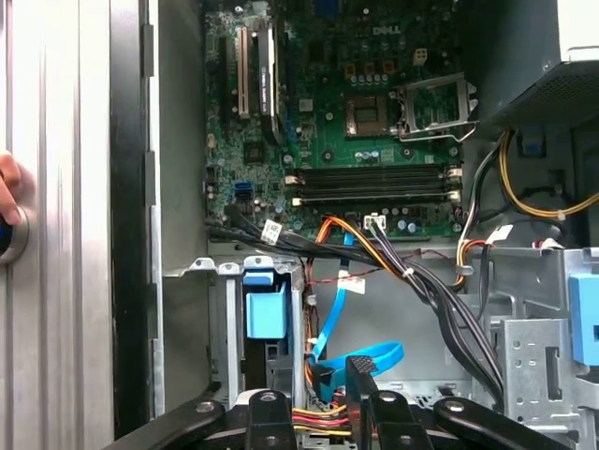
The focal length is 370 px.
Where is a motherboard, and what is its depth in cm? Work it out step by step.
Pixel: (340, 103)
Opposite edges: (207, 119), (467, 119)
Apparent size = 467 - 207 = 260 px
Actual size ≈ 24.3 cm
Distance from the camera = focal length × actual size / apparent size = 370 × 24.3 / 260 = 34.6 cm
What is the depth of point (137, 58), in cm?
21.2
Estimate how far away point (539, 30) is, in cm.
22.6
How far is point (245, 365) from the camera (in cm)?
22.1
